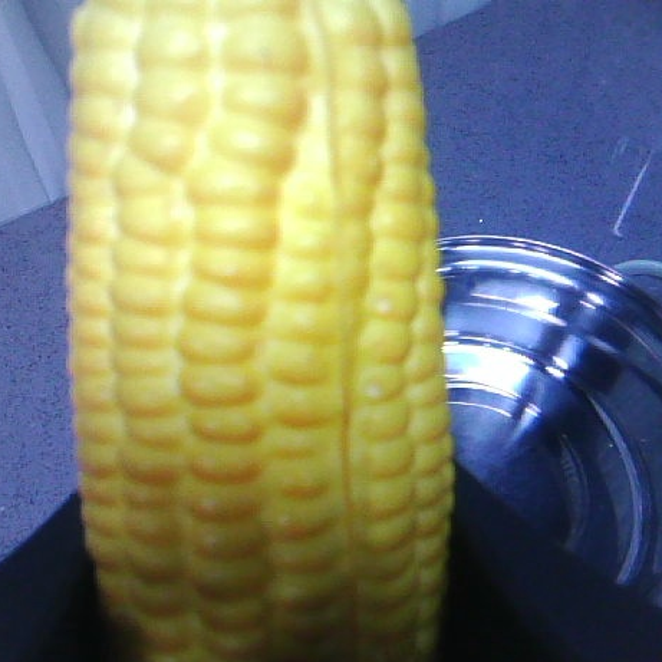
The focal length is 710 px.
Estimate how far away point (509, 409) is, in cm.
43.9
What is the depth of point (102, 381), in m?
0.080
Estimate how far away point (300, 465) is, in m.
0.077
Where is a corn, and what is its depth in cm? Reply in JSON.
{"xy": [263, 438], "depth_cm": 7.6}
